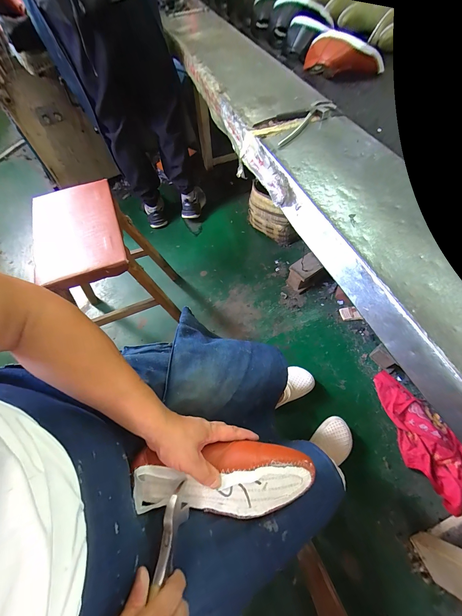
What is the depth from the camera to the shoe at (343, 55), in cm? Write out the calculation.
Edge pixels: (308, 49), (384, 69)
Real size parallel to the image plane ≈ 22.9 cm
Apparent size = sqrt((384 - 308)^2 + (69 - 49)^2) = 79 px
Focal length ≈ 250 px
Distance = focal length * real size / apparent size = 250 * 22.9 / 79 = 72.5 cm
